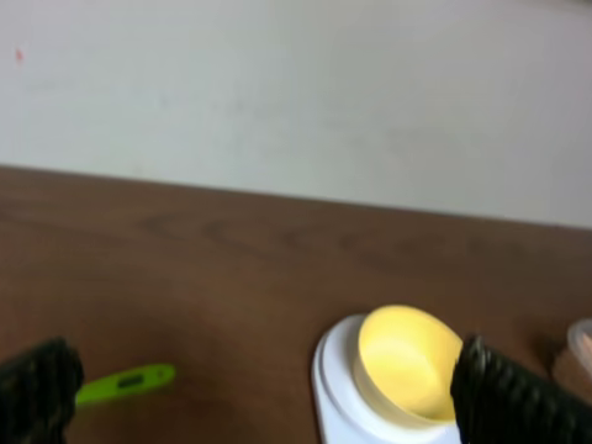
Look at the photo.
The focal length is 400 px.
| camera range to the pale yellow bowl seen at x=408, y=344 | 41.9 centimeters |
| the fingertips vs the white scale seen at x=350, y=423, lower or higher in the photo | higher |
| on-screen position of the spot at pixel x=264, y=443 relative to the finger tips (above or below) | below |
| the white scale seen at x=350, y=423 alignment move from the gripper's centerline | right 7.4 centimeters / down 25.5 centimeters |
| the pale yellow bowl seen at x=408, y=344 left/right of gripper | right |
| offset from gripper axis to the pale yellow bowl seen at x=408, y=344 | right 14.4 centimeters / down 22.7 centimeters |
